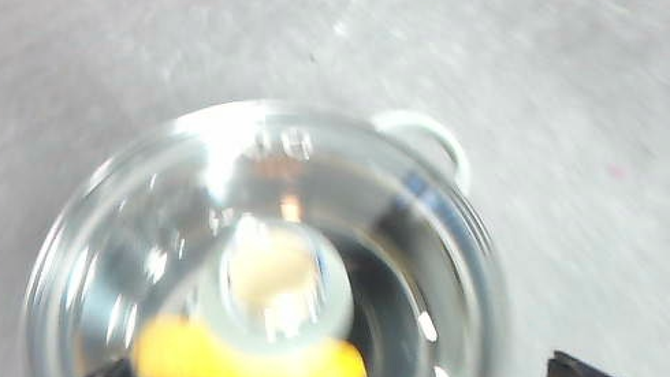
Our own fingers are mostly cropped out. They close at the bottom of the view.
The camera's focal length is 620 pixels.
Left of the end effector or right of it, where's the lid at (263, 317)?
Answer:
Left, I think.
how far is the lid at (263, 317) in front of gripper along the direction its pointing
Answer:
117mm forward.
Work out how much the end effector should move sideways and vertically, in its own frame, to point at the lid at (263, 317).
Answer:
It's 32mm left and 45mm down.
